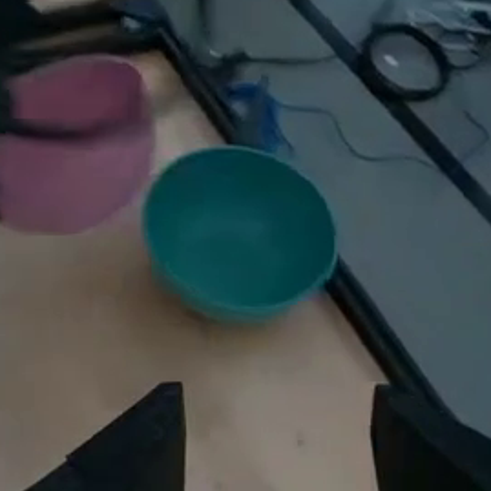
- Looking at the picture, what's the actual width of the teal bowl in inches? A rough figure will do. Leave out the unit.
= 6
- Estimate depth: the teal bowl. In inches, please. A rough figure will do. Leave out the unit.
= 21
